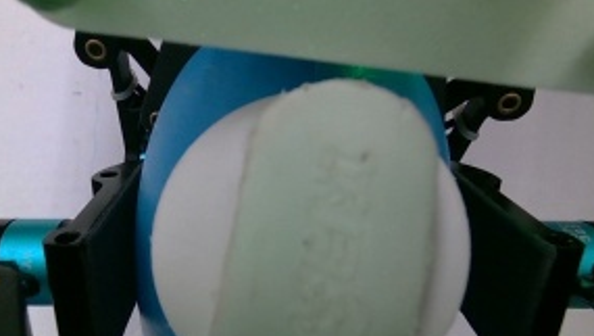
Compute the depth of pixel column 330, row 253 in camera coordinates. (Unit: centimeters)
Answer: 6.3 centimeters
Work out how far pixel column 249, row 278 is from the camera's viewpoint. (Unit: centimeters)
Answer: 6.2 centimeters
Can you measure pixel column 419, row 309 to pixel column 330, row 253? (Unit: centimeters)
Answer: 1.6 centimeters
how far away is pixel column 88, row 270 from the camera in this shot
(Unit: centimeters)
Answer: 7.5 centimeters
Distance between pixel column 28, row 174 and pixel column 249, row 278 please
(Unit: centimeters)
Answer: 24.5 centimeters
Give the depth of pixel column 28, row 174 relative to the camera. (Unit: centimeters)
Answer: 25.3 centimeters
